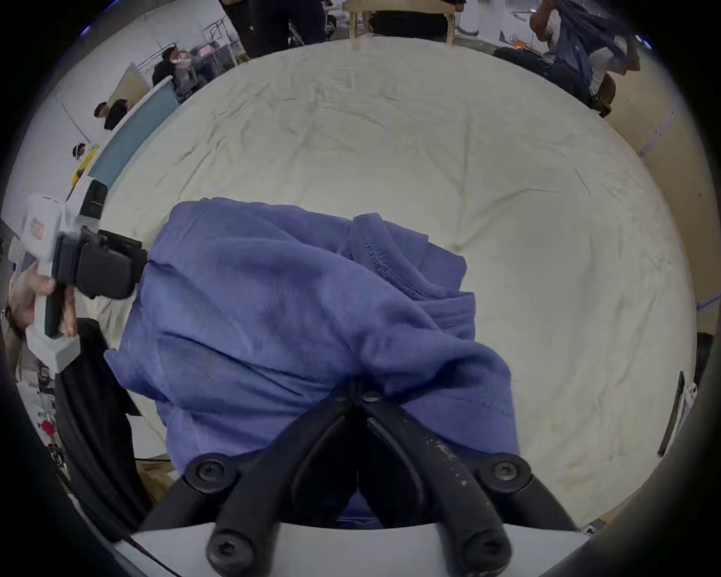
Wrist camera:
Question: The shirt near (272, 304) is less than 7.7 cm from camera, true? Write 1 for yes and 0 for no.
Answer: 0

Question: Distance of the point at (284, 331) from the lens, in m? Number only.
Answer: 0.106

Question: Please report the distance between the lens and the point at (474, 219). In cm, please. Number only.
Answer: 13.2

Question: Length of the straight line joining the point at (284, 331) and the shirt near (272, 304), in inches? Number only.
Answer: 0.6

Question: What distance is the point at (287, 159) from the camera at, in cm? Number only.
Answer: 17.2

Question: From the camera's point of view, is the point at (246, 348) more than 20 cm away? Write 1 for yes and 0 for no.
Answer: 0

